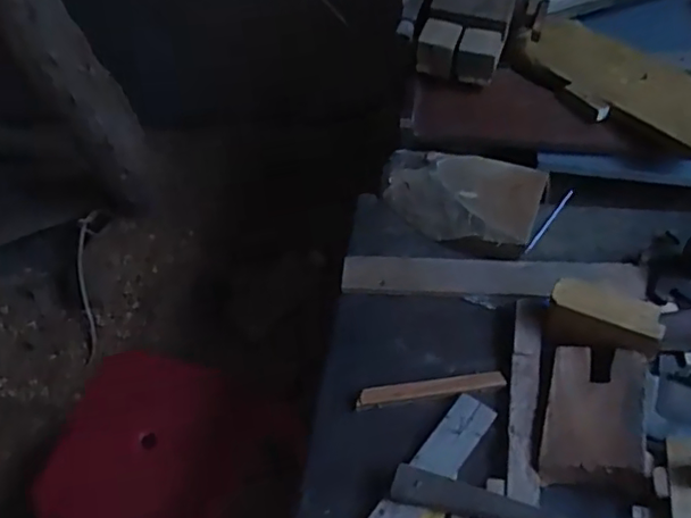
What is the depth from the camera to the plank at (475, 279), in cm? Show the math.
Edge pixels: (342, 274), (646, 281)
Real span across the view ≈ 34.1 cm
Span in the image = √((646 − 342)² + (281 − 274)²) = 304 px
Focal length ≈ 680 px
Depth = focal length × real span ÷ span in the image = 680 × 34.1 ÷ 304 = 76.3 cm
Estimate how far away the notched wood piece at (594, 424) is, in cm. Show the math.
Edge pixels: (587, 347), (587, 482)
Real span across the view ≈ 12.8 cm
Span in the image = 482 − 347 = 135 px
Depth = focal length × real span ÷ span in the image = 680 × 12.8 ÷ 135 = 64.5 cm
